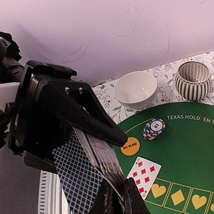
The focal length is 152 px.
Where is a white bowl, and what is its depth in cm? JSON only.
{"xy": [136, 89], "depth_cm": 43.4}
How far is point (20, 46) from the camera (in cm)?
45.5
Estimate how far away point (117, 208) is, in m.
0.076
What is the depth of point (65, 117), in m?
0.108
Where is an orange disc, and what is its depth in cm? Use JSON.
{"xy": [130, 146], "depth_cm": 35.9}
